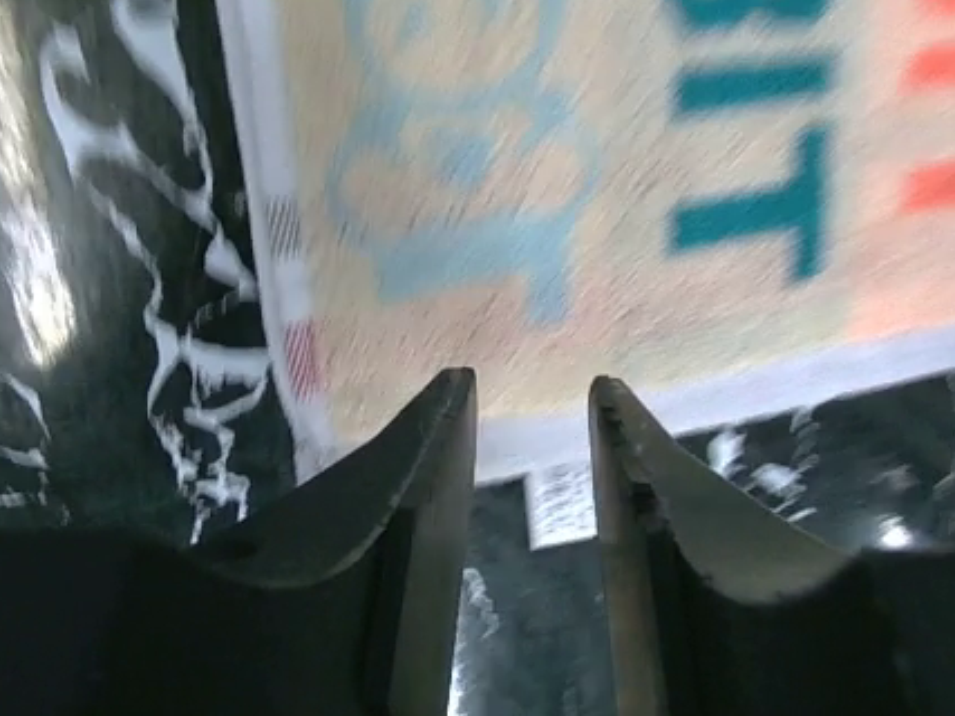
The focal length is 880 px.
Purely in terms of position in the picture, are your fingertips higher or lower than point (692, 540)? Higher.
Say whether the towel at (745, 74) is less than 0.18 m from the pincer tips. Yes.
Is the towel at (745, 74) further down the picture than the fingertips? No.
